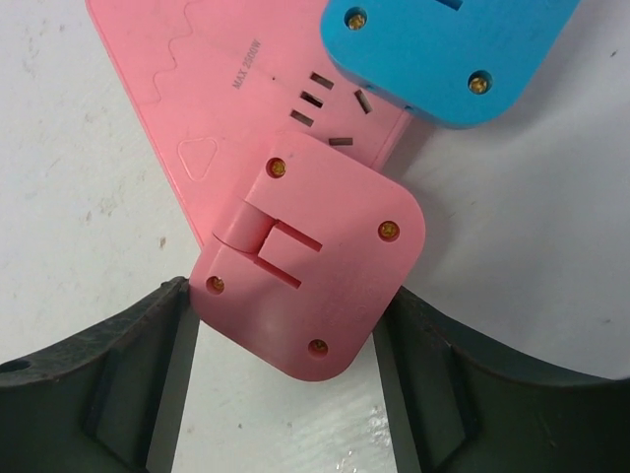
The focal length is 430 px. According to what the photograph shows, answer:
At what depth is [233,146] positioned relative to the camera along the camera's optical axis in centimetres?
13.7

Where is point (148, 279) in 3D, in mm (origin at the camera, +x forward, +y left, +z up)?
(197, 78, -20)

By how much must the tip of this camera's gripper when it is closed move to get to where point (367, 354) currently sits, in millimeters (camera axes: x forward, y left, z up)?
(17, -31, -27)

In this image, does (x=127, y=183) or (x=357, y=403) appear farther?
(x=127, y=183)

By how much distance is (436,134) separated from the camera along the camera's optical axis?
15.6cm

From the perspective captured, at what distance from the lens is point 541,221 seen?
0.481 ft

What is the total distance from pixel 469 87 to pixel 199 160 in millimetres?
84

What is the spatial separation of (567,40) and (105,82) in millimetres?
193

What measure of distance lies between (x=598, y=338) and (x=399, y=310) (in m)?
0.076

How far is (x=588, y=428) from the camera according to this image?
48mm

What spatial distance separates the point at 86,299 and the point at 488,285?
7.30 inches

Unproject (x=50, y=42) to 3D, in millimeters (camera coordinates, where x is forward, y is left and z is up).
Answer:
(210, 135, 99)

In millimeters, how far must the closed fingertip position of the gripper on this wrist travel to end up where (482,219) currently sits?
73

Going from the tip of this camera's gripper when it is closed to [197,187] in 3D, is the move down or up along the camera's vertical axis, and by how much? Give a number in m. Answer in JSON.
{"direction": "up", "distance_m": 0.034}

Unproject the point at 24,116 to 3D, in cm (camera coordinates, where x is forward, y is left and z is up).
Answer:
(21.7, 15.5, 6.4)

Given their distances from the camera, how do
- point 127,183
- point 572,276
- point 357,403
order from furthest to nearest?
point 127,183, point 357,403, point 572,276

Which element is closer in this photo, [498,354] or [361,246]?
[498,354]

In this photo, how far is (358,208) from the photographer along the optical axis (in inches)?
4.59

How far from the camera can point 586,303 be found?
0.471 ft

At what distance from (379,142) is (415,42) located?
0.030 metres

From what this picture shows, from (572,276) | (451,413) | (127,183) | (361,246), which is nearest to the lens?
(451,413)

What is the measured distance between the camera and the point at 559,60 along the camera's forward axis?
14.3cm

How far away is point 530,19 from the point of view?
4.12 inches

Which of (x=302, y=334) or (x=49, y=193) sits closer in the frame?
(x=302, y=334)

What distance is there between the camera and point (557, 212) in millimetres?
145

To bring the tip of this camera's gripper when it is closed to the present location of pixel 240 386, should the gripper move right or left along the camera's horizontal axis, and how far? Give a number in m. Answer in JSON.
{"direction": "left", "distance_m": 0.022}

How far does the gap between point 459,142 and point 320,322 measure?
0.083m
